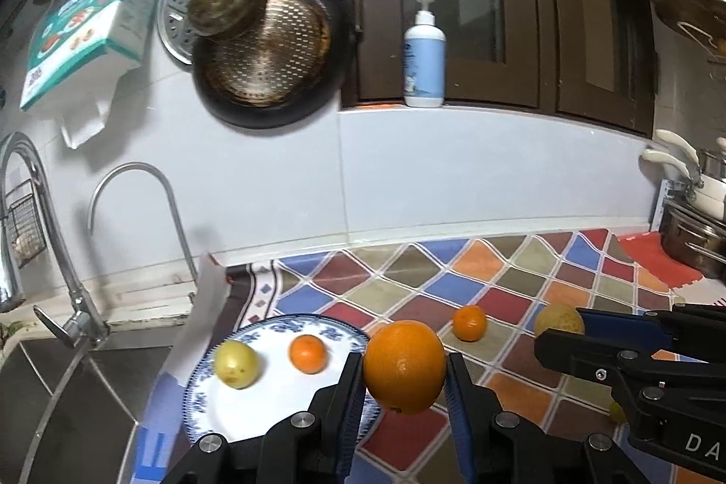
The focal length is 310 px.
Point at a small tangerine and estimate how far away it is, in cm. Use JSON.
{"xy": [307, 354], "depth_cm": 29.2}
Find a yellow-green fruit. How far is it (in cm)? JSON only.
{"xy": [236, 364], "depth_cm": 26.5}
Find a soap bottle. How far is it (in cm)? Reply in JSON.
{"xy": [424, 68], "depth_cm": 37.5}
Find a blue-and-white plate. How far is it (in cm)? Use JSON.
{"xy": [204, 395], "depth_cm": 26.2}
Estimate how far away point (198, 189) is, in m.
0.381
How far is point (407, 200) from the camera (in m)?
0.470
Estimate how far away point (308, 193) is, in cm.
43.0
